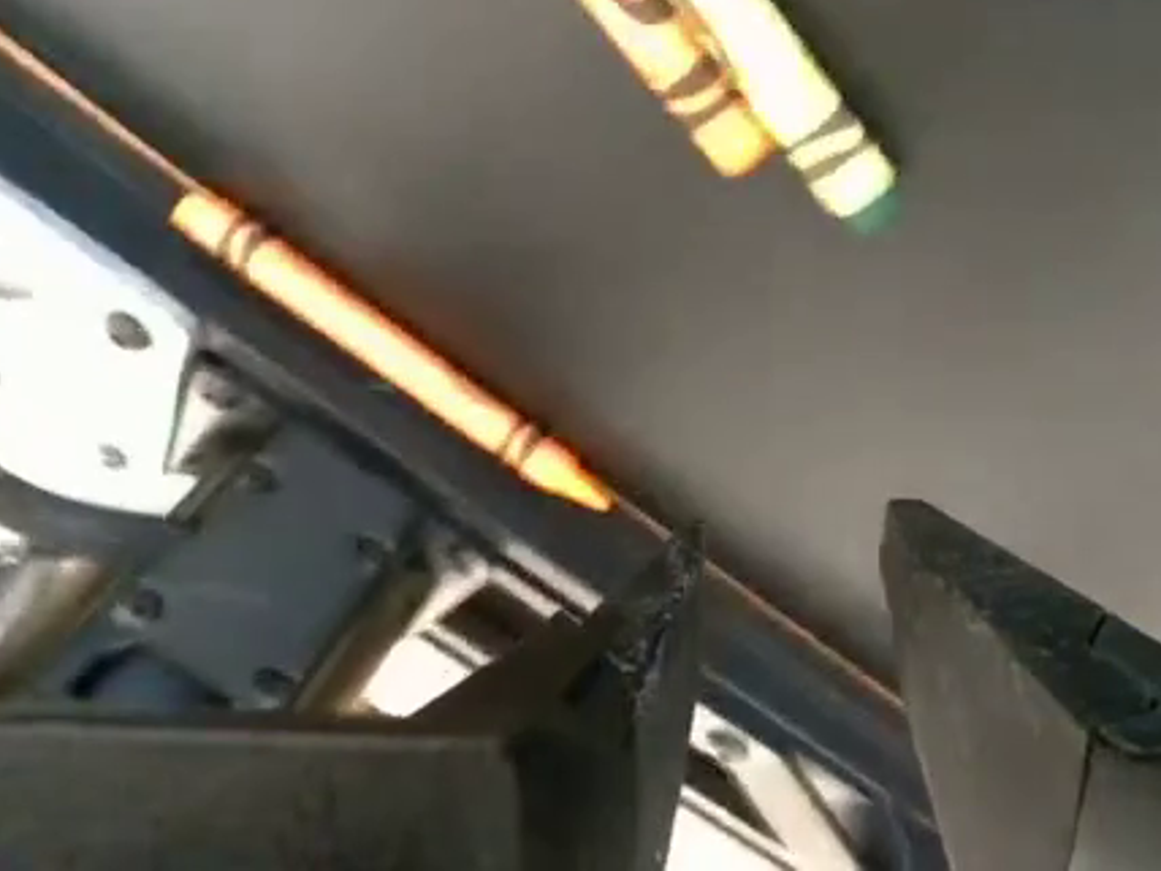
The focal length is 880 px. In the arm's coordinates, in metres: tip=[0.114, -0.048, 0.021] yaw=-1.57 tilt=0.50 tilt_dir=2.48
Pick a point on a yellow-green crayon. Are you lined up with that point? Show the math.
Yellow-green crayon: at (807, 120)
Going straight down, the gripper lands at: (832, 363)
Offset right in the picture ≈ -0.006 m
Offset up in the picture ≈ 0.041 m
Picture right, in the arm's axes = (cos(yaw), sin(yaw)) = (cos(-1.57), sin(-1.57)) = (0.001, -1.000)
Picture up, in the arm's axes = (-sin(yaw), cos(yaw)) = (1.000, 0.001)
Move = offset right × picture right + offset up × picture up = -0.006 × (0.001, -1.000) + 0.041 × (1.000, 0.001) = (0.041, 0.006) m
Target = tip + move = (0.114, -0.048) + (0.041, 0.006) = (0.155, -0.042) m
Distance to move = √(0.041² + 0.006²) = 0.041 m
Lined up (within 0.02 m)? 0.041 ≥ 0.02, so no
